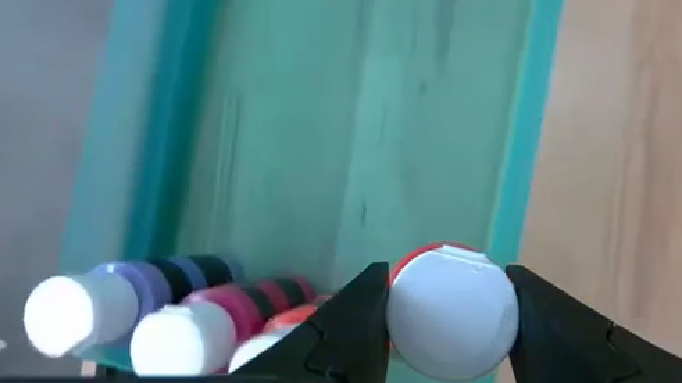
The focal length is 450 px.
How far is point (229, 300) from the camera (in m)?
0.17
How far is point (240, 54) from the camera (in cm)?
24.7
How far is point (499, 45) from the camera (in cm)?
23.2
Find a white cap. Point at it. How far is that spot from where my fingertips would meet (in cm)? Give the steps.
Where the fingertips would meet: at (450, 294), depth ≈ 11.0 cm
White cap: at (79, 311), depth ≈ 14.7 cm
Forward = object depth − fingertip depth = 14.7 − 11.0 = 3.7 cm
Right of the fingertips ≈ -11.9 cm
Down from the fingertips ≈ 1.3 cm
Total distance = √(forward² + right² + down²) = √(3.7² + (-11.9)² + 1.3²) = 12.5 cm
